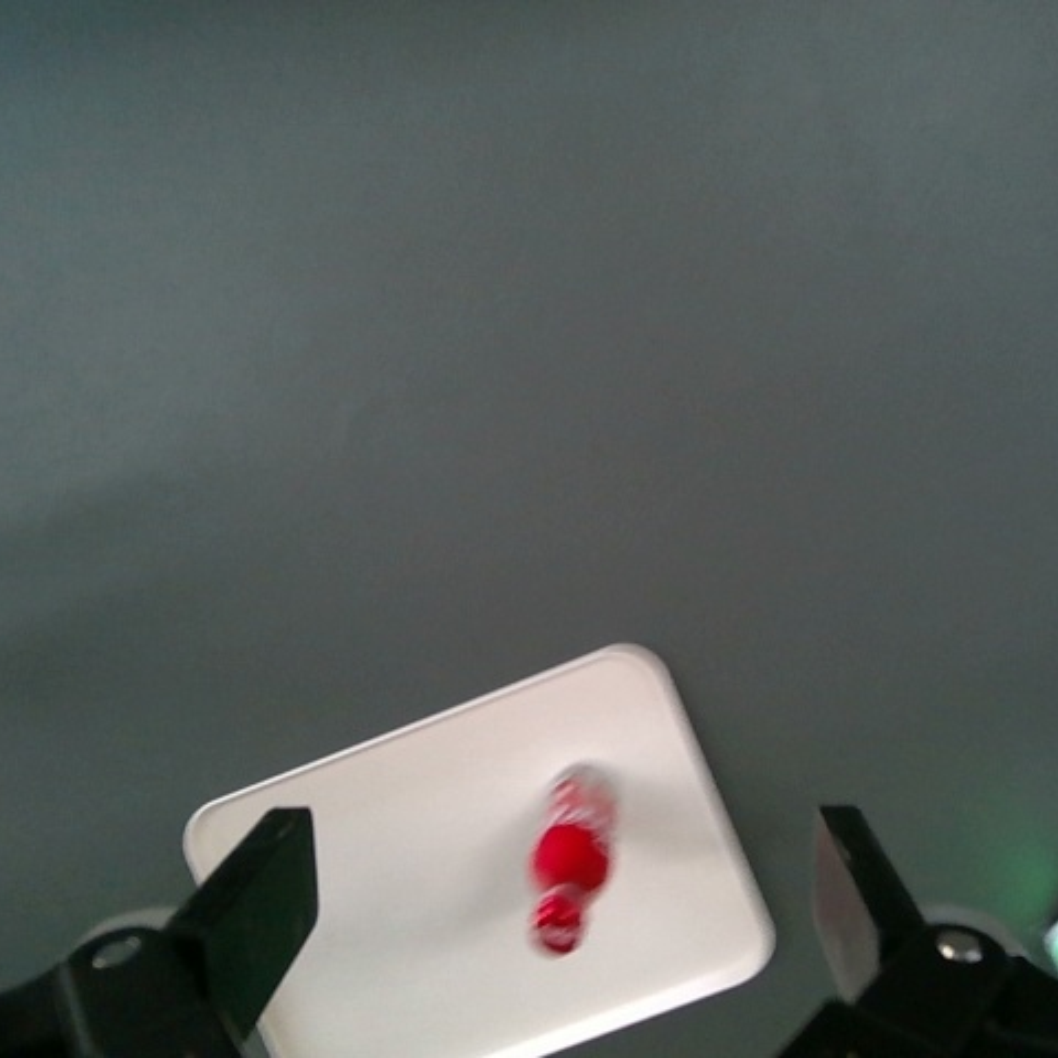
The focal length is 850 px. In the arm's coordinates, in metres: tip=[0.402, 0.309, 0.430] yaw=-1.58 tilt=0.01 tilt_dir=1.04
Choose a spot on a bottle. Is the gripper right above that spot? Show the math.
Bottle: at (569, 865)
Going straight down, the gripper lands at: (605, 529)
Offset right in the image: about -0.024 m
Offset up in the image: about -0.193 m
Image right, in the arm's axes = (cos(yaw), sin(yaw)) = (cos(-1.58), sin(-1.58)) = (-0.009, -1.000)
Image up, in the arm's axes = (-sin(yaw), cos(yaw)) = (1.000, -0.009)
Move = offset right * image right + offset up * image up = -0.024 * (-0.009, -1.000) + (-0.193) * (1.000, -0.009) = (-0.193, 0.026) m
Goal = tip + move = (0.402, 0.309) + (-0.193, 0.026) = (0.209, 0.335) m
Distance to move = sqrt((-0.193)^2 + 0.026^2) = 0.195 m
Lined up (within 0.02 m)? 0.195 >= 0.02, so no
